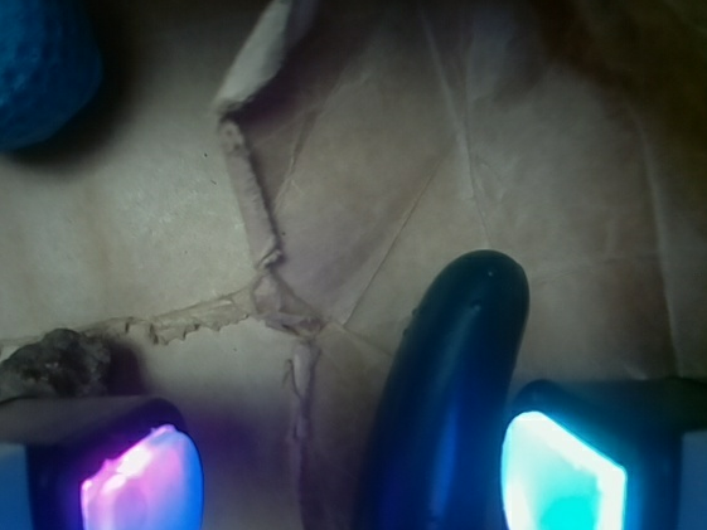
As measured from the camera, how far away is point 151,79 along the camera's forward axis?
3.69 inches

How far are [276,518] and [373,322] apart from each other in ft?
0.162

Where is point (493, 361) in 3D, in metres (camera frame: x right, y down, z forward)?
(0.027, 0.018, 0.079)

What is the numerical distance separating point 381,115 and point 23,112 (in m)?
0.074

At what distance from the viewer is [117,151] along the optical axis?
92mm

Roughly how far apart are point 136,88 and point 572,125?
102 millimetres

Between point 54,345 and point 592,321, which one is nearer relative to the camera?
point 54,345

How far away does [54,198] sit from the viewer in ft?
0.295

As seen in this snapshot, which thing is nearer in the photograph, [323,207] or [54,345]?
[54,345]

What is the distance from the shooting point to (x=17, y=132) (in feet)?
0.249

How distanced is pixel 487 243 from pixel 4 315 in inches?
4.43

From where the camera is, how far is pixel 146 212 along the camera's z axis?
0.092m

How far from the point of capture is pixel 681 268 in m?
0.098

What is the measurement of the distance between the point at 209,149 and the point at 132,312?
0.134 ft

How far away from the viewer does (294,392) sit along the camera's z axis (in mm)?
92

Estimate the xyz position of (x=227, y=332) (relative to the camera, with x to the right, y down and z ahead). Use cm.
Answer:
(-2.8, 1.5, 9.2)

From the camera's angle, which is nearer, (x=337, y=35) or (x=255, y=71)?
(x=255, y=71)

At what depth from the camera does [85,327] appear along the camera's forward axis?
0.089 m

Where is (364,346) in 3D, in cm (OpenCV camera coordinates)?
(0.3, 1.8, 9.4)

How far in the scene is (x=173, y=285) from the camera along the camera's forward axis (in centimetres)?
9.1

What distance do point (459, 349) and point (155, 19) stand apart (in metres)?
0.101
